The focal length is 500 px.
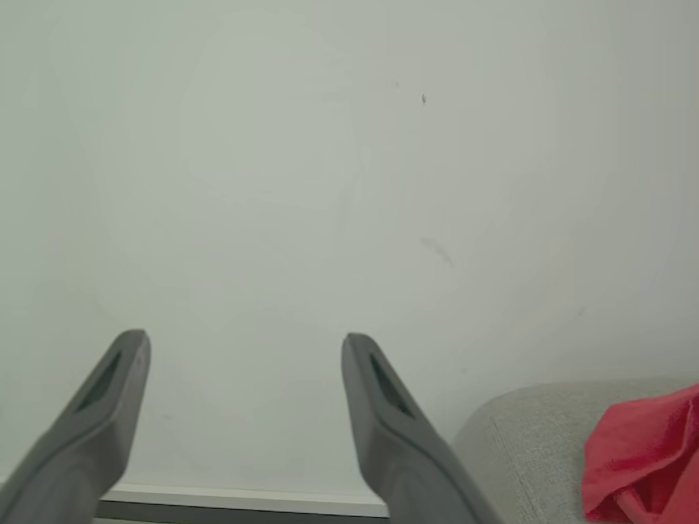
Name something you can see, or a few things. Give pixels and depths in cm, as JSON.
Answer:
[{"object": "grey seat", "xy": [544, 477], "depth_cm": 37.3}]

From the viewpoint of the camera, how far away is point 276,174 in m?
0.562

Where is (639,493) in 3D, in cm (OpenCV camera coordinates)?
(17.1, 13.8, 31.0)

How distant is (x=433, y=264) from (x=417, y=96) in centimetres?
18.1

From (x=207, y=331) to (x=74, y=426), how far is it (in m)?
0.565

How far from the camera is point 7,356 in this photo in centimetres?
62.2

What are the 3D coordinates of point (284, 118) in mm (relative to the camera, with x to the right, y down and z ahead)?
(-73, -156, 545)

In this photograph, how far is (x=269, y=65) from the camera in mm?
530

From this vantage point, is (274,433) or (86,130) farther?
(274,433)

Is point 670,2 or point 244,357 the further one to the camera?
point 244,357

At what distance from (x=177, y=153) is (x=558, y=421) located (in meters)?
0.466

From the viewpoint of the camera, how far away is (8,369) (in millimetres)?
628

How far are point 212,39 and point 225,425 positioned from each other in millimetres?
485

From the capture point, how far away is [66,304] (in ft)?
1.972

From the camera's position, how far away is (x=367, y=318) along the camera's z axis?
611mm

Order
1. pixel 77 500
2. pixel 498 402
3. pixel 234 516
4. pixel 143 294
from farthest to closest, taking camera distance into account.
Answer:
pixel 234 516
pixel 143 294
pixel 498 402
pixel 77 500

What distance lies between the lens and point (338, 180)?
565 millimetres

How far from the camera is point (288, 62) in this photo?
53.0cm
